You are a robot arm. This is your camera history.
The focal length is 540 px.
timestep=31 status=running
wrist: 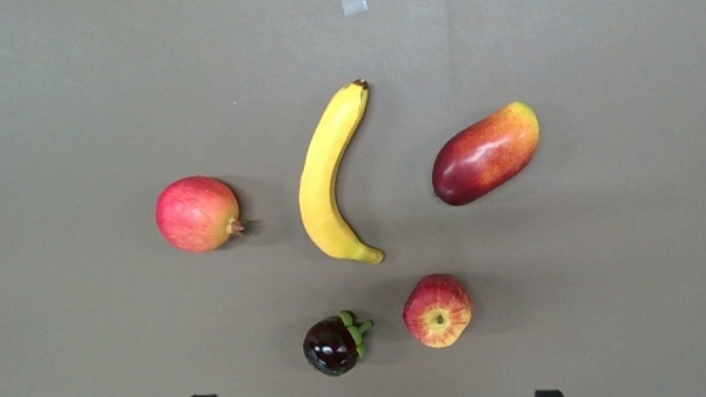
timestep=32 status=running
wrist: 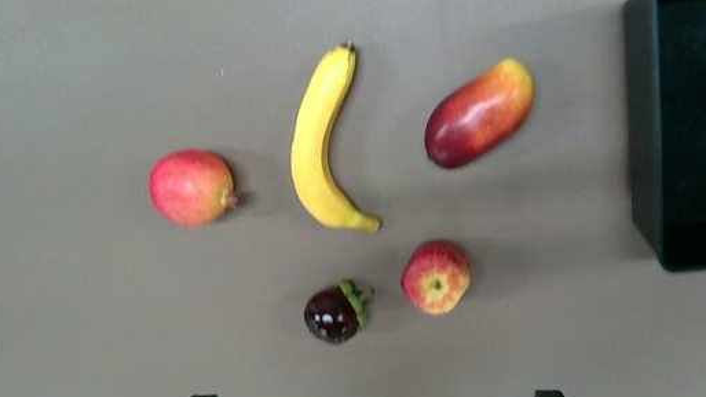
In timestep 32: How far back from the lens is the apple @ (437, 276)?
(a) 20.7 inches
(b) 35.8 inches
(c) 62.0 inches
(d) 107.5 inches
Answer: a
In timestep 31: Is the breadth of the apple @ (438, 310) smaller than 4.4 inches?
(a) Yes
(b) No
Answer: a
